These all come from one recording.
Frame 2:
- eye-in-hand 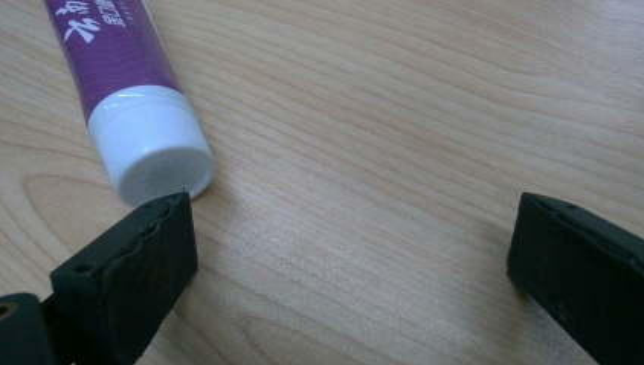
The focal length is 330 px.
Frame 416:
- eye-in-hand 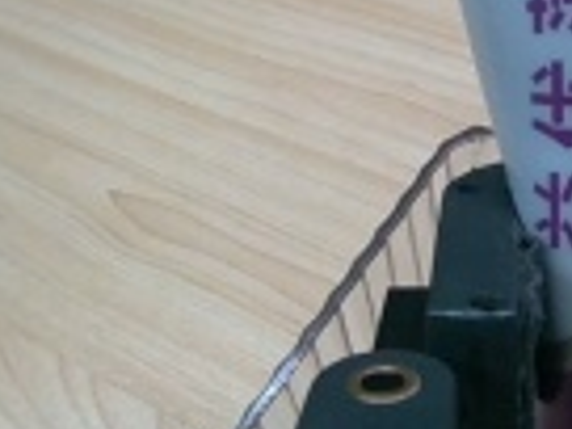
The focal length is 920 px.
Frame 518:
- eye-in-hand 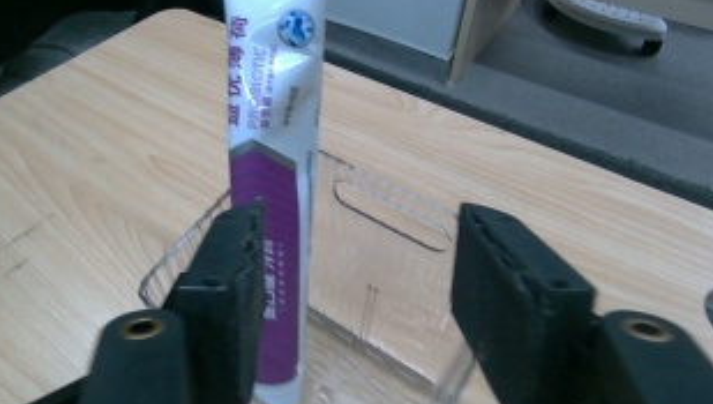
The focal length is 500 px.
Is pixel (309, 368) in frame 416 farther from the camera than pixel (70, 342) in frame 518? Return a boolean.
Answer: False
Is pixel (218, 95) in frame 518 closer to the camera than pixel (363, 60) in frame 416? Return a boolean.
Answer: False
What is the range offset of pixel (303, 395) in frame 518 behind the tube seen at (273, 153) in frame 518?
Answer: 68 millimetres
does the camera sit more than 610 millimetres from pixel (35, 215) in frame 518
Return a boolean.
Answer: False
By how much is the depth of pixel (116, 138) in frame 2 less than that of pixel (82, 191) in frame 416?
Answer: 239 millimetres
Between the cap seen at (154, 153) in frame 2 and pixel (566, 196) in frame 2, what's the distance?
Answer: 125 millimetres
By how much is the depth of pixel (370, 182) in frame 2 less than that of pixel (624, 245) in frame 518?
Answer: 229 millimetres
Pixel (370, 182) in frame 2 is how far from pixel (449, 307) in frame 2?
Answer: 44 millimetres
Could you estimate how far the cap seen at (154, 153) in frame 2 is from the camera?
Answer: 82 millimetres
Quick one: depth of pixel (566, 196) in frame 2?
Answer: 108 millimetres
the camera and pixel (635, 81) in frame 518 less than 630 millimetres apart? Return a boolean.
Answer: False
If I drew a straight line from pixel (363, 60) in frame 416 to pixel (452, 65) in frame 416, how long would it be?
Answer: 34 millimetres
